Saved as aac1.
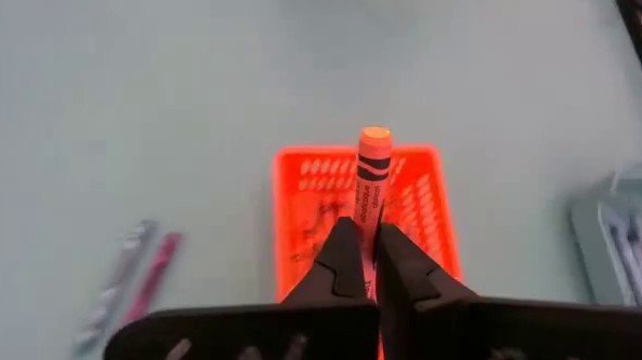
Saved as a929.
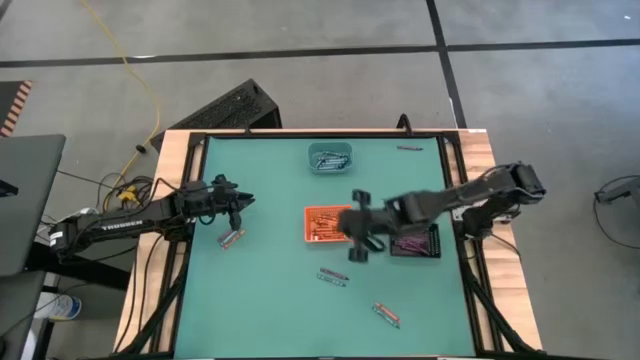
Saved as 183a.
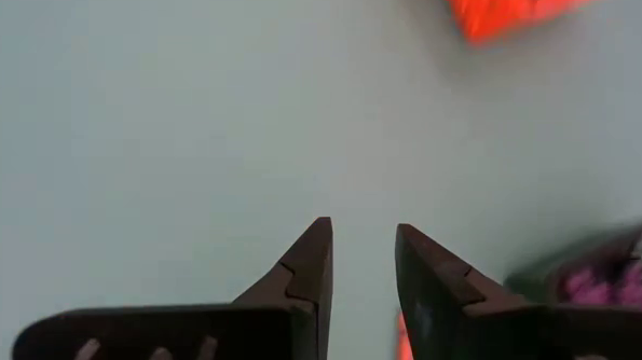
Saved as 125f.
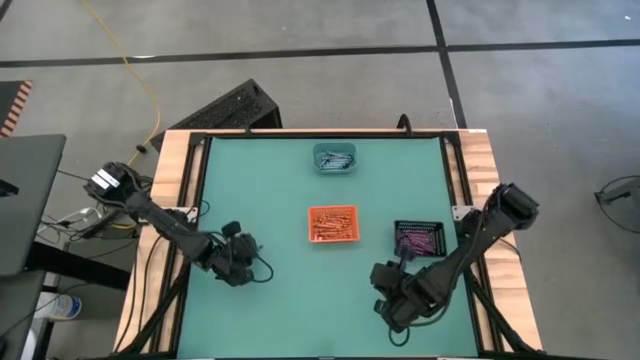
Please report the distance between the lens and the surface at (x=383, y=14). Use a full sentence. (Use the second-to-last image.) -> The camera is separated from the surface at (x=383, y=14) by 8.8 inches.
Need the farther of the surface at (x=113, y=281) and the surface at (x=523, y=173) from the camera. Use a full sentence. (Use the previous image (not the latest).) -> Of the two, the surface at (x=113, y=281) and the surface at (x=523, y=173), the farther is the surface at (x=523, y=173).
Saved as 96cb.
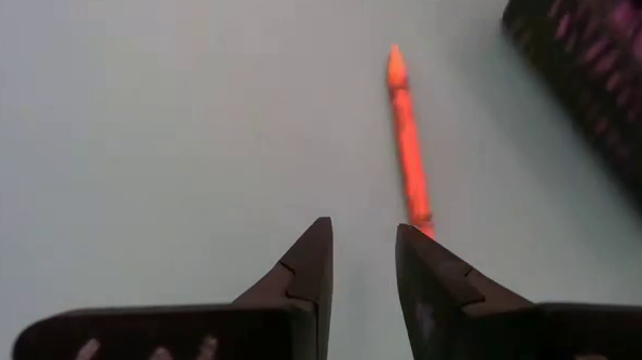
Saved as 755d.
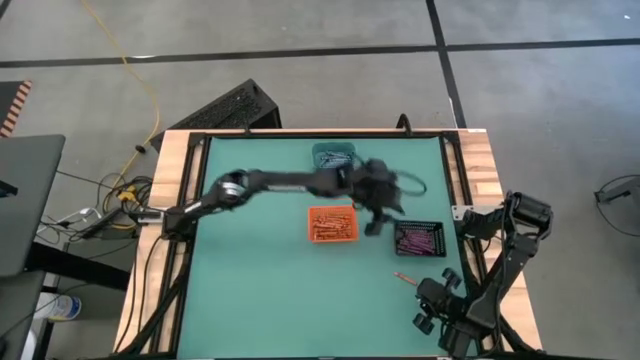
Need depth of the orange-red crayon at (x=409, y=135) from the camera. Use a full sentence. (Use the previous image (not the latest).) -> The orange-red crayon at (x=409, y=135) sits 6.0 inches from the camera.
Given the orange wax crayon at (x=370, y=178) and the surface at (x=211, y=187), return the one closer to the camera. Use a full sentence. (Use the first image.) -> Between the orange wax crayon at (x=370, y=178) and the surface at (x=211, y=187), the one that comes first in depth is the orange wax crayon at (x=370, y=178).
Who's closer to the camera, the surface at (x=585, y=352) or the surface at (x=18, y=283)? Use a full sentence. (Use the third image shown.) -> Depth-wise, of the surface at (x=585, y=352) and the surface at (x=18, y=283), the nearer is the surface at (x=585, y=352).
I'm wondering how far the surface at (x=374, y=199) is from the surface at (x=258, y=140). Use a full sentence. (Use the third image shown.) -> Measured in 3D, the distance from the surface at (x=258, y=140) to the surface at (x=374, y=199) is 2.9 inches.
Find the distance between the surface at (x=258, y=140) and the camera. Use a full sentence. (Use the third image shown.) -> The surface at (x=258, y=140) sits 7.8 inches from the camera.
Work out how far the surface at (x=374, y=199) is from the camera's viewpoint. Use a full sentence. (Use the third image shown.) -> In camera coordinates, the surface at (x=374, y=199) has a depth of 8.0 inches.
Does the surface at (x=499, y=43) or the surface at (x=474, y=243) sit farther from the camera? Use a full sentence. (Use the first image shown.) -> Between the surface at (x=474, y=243) and the surface at (x=499, y=43), the one that lies farther from the camera is the surface at (x=499, y=43).
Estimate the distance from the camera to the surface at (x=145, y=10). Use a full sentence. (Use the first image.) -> The surface at (x=145, y=10) has a depth from the camera of 12.8 inches.
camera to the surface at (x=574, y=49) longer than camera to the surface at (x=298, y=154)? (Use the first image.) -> Yes.
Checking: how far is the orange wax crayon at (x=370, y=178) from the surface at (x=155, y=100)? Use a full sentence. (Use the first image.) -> The 3D distance between the orange wax crayon at (x=370, y=178) and the surface at (x=155, y=100) comes to 10.4 inches.
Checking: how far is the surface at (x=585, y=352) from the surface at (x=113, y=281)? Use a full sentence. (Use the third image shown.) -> The surface at (x=113, y=281) lies at a distance from the surface at (x=585, y=352) of about 7.7 inches.
